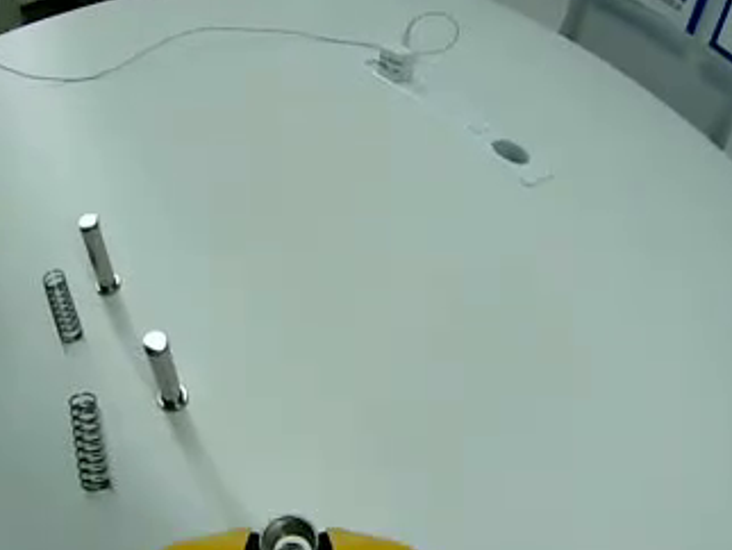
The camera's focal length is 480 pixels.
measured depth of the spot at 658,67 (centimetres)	79.9
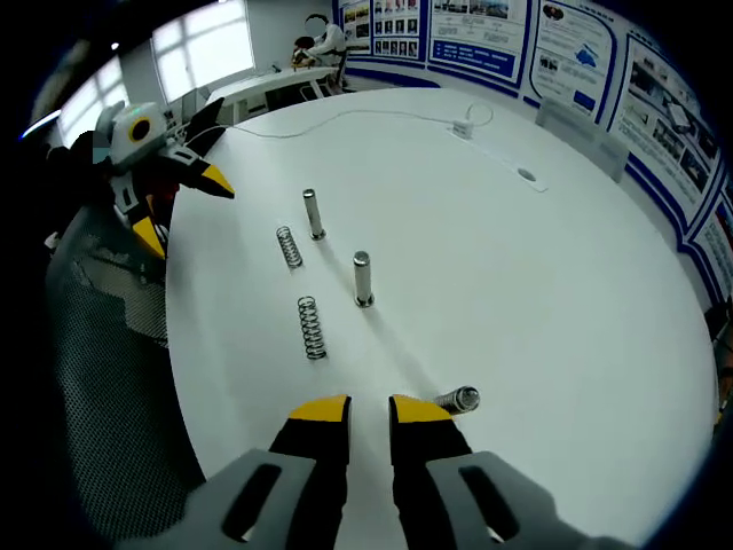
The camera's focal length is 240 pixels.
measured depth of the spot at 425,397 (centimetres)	16.6
